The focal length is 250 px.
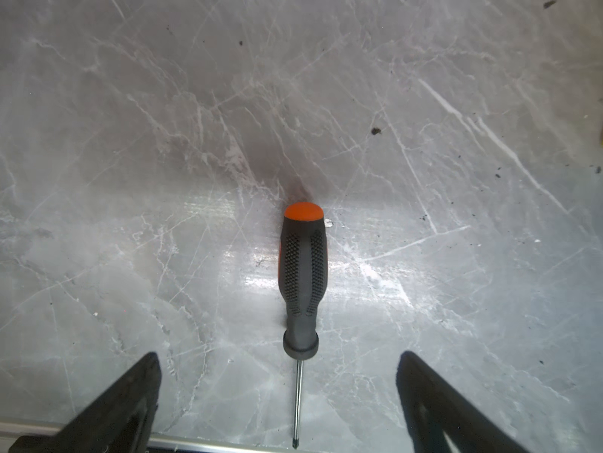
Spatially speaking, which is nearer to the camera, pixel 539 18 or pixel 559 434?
pixel 539 18

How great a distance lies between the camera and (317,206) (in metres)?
0.147

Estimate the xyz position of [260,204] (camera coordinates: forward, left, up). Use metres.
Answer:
(0.162, 0.027, 0.013)

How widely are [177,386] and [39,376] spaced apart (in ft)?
0.379

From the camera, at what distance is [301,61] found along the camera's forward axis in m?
0.139

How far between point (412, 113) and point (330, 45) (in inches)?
2.31

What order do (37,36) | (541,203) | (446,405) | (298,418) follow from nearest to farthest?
(446,405) → (37,36) → (541,203) → (298,418)

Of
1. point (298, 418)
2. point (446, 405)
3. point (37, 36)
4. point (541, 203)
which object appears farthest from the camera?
point (298, 418)

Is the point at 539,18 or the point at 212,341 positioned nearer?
the point at 539,18

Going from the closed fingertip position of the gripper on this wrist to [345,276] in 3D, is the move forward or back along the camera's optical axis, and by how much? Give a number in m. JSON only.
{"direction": "forward", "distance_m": 0.083}

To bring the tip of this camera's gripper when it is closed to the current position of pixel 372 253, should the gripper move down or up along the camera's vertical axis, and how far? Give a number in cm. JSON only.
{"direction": "up", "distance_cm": 3.2}

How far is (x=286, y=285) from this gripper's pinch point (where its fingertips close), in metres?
0.055

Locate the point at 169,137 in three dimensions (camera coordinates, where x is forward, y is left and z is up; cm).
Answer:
(14.7, 8.0, 5.1)

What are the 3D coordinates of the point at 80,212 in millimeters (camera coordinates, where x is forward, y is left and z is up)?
(158, 147, 9)

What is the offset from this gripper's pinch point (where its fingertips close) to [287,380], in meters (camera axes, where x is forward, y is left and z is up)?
(0.108, 0.005, -0.066)

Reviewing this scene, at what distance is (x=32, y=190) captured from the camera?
15.2 cm

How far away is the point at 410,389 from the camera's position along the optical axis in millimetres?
92

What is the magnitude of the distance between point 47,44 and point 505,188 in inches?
10.98

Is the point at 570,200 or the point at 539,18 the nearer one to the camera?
the point at 539,18

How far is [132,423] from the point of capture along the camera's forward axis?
2.94 inches

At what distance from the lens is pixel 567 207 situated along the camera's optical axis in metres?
0.170

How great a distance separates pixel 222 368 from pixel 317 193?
0.149 meters

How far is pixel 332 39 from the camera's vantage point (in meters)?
0.137

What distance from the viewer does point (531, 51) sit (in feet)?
0.470

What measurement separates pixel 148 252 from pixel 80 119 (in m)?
0.085

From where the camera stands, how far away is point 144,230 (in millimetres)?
163

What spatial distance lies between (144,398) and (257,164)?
0.387 ft
